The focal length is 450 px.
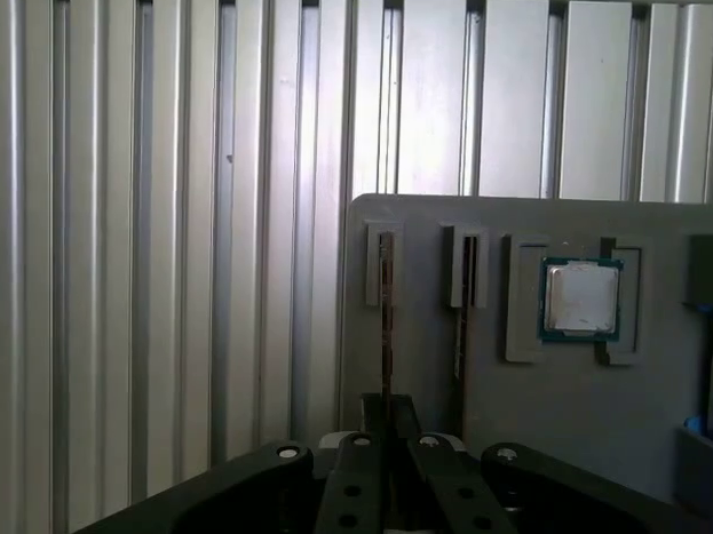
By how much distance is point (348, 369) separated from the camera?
0.21 m

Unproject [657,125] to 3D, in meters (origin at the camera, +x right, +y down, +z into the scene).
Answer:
(0.143, -0.067, 0.214)

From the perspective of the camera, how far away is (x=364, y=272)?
21.0 cm

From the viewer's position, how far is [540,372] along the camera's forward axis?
0.697ft

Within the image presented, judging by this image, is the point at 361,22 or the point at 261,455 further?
the point at 361,22

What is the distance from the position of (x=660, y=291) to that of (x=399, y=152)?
138mm

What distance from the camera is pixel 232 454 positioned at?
0.22 metres

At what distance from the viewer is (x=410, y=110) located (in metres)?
0.21

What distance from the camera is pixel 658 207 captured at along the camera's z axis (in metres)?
0.21

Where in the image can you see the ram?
(386, 311)

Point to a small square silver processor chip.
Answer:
(580,300)

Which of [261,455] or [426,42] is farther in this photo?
[426,42]

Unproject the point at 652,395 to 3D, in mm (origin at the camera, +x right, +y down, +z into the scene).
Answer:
(140, 61, 212)

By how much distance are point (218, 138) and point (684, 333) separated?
239mm

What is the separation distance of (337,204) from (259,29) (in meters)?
0.09

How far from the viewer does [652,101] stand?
0.21m

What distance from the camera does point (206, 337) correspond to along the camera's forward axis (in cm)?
21.8

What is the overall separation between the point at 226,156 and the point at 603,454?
0.753ft
